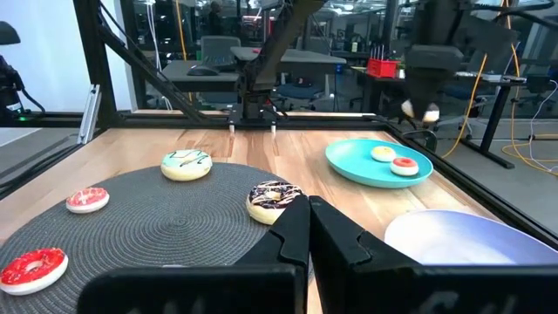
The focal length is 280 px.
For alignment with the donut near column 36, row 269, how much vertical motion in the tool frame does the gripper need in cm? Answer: down: 13.9
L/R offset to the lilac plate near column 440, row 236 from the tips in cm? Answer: right: 19.4
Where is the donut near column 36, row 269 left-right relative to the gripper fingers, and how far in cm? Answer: left: 25.1
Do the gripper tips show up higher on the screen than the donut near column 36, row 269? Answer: yes
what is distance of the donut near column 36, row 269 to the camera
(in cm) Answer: 27.0
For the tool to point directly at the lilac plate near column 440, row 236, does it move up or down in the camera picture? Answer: down
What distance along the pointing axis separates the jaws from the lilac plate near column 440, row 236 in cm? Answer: 21.3
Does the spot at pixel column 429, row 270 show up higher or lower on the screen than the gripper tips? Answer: lower
